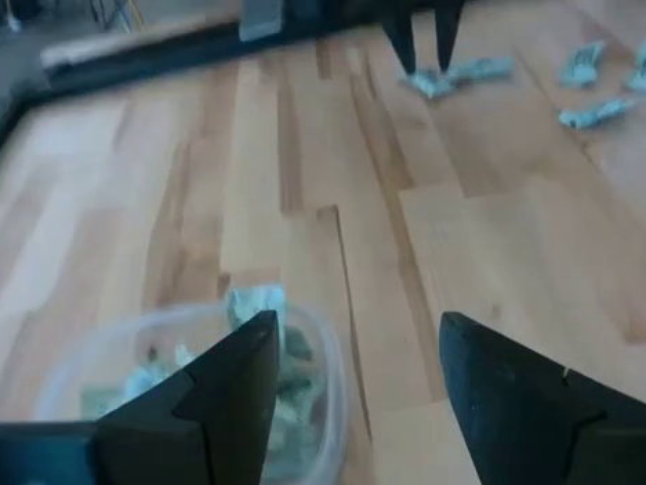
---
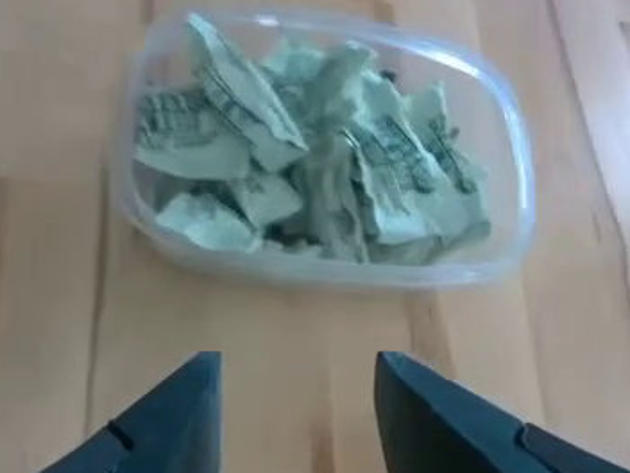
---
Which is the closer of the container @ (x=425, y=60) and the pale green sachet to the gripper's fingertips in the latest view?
The pale green sachet
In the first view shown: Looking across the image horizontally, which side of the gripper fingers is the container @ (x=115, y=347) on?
Left
